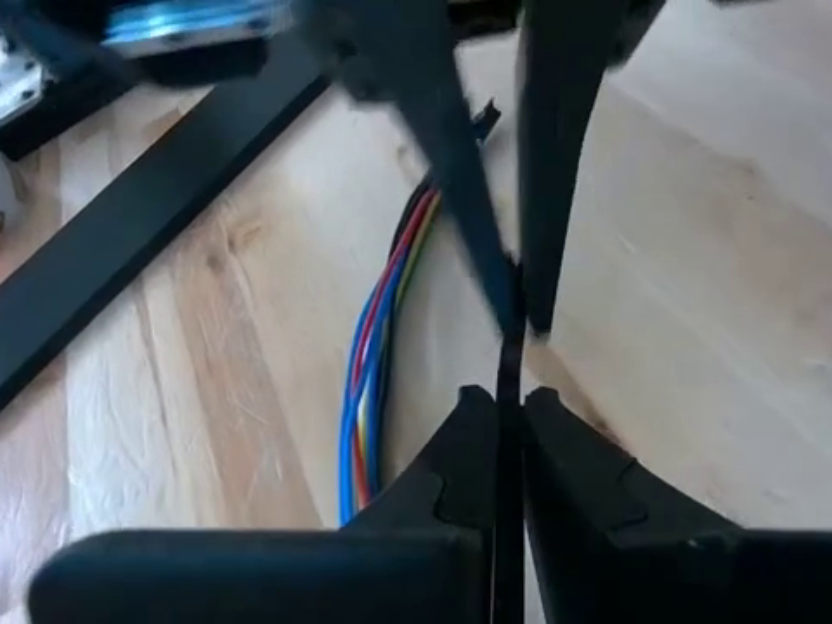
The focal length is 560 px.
What's the approach distance from the fingertips to the flat black strip seen at (92, 260) in inches?

6.2

How far should you strafe to line up with the flat black strip seen at (92, 260) in inches?

left: 7.2

